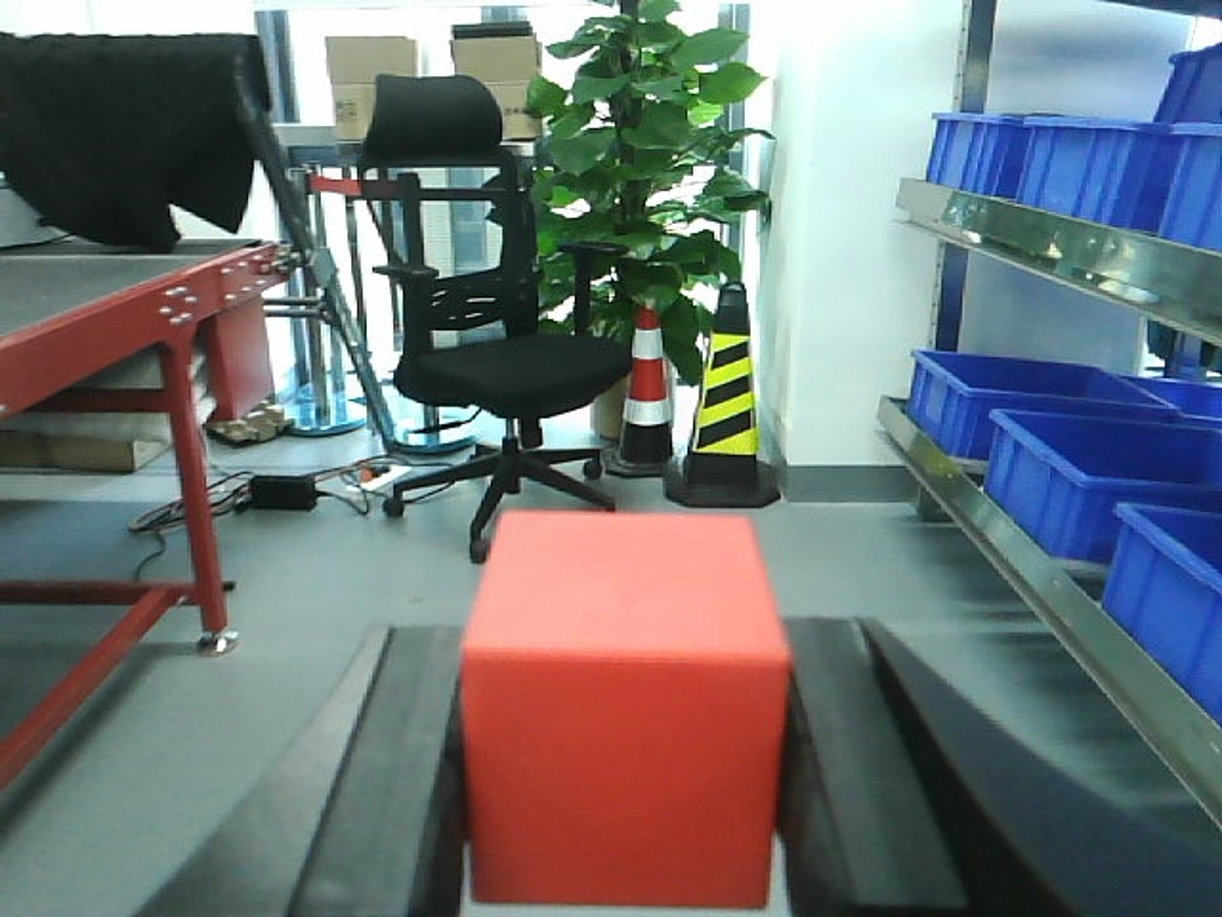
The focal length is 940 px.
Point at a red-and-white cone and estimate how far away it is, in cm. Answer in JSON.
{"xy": [648, 394], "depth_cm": 284.1}
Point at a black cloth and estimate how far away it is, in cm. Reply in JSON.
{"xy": [115, 123], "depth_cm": 193.0}
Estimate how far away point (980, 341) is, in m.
2.491
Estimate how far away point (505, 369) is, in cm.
229.9
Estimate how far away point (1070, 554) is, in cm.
153.9
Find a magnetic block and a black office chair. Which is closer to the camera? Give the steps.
Magnetic block: at (625, 705), depth ≈ 8.8 cm
Black office chair: at (501, 363), depth ≈ 235.2 cm
Depths: 8.8 < 235.2
Closer to the camera: magnetic block
